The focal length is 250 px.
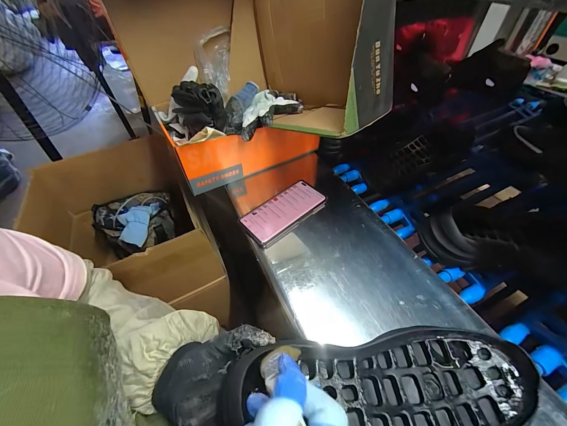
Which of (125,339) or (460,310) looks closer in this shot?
(125,339)

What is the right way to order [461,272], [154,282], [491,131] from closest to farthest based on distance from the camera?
[461,272] < [154,282] < [491,131]

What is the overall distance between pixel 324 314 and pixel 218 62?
0.556 meters

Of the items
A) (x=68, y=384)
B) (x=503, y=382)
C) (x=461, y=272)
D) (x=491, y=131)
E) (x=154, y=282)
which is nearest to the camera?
(x=68, y=384)

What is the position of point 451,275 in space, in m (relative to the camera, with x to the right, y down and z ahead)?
(0.276, 0.103, 0.405)

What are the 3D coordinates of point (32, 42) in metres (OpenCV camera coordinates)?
(-0.721, -0.490, 0.707)

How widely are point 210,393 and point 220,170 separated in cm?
36.7

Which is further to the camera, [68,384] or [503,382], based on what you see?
[503,382]

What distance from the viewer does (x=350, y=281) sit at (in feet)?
1.221

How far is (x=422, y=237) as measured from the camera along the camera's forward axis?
1.430ft

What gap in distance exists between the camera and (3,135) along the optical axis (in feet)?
2.797

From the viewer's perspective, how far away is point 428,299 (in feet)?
1.153

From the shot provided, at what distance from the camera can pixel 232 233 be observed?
40.63 inches

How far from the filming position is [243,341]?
271 mm

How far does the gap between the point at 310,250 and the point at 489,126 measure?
77.1 centimetres

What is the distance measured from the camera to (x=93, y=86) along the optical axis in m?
0.810

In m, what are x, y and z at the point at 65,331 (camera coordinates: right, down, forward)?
(-0.153, 0.083, 0.173)

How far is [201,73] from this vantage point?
557 mm

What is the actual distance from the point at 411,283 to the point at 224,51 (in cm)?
57.8

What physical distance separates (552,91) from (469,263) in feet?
3.066

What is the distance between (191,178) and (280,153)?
0.200 m

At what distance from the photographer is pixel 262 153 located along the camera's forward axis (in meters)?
0.530

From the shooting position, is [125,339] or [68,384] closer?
[68,384]
